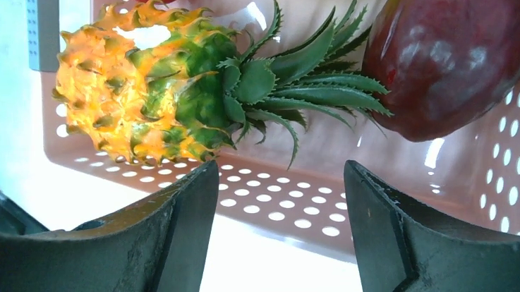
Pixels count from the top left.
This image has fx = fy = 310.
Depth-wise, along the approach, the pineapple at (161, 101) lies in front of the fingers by 1.0 inches.
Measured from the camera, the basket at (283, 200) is 7.5 inches away.
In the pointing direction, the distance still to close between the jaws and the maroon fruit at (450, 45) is 1.0 inches.
